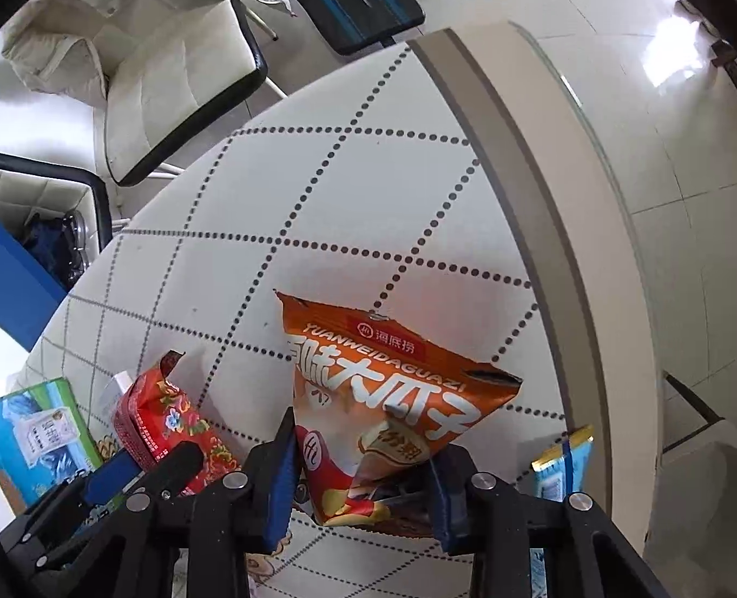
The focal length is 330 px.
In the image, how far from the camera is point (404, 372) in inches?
3.19

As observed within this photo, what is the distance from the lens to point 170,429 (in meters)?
0.15

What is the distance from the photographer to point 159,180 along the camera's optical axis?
3.218 feet

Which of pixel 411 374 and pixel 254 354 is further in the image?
pixel 254 354

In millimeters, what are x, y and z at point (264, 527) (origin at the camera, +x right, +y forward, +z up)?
(-24, 60, -52)

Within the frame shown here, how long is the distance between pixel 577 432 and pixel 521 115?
15.1 cm

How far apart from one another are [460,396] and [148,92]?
2.686ft

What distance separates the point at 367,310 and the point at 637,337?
0.13 metres

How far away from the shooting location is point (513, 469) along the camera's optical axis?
0.465 feet

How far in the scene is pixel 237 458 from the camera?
0.600ft

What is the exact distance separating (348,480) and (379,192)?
0.374 ft

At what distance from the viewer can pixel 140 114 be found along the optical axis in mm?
515

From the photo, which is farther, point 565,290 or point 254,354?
point 254,354

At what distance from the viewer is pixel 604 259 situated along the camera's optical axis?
0.397ft

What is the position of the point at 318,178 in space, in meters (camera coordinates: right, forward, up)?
(-0.023, 0.147, 0.056)

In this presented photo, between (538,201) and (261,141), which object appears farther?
(261,141)

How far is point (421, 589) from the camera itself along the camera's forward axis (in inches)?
6.51
